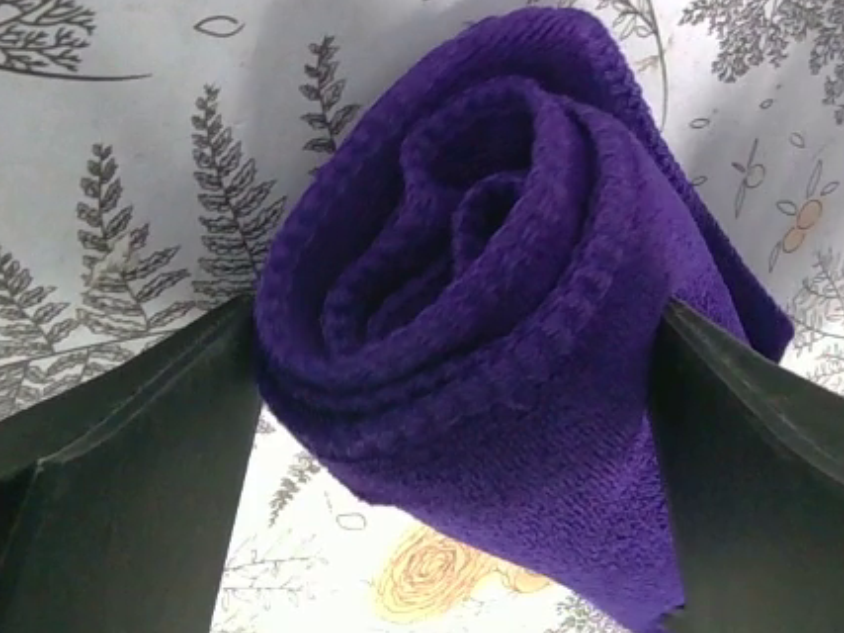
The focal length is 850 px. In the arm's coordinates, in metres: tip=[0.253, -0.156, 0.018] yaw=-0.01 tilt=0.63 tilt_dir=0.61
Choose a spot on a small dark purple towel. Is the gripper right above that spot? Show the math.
Small dark purple towel: pixel (475, 244)
Going straight down, the gripper lands at: (451, 313)
Offset right in the image: about -0.001 m
Offset up in the image: about 0.020 m
Image right, in the arm's axes = (cos(yaw), sin(yaw)) = (cos(-0.01), sin(-0.01)) = (1.000, -0.010)
Image up, in the arm's axes = (-sin(yaw), cos(yaw)) = (0.010, 1.000)
Move = offset right * image right + offset up * image up = -0.001 * (1.000, -0.010) + 0.020 * (0.010, 1.000) = (-0.001, 0.020) m
Target = tip + move = (0.253, -0.156) + (-0.001, 0.020) = (0.252, -0.136) m
Length of the move = sqrt((-0.001)^2 + 0.020^2) = 0.02002 m
Lined up (within 0.02 m)? 0.02002 >= 0.02, so no
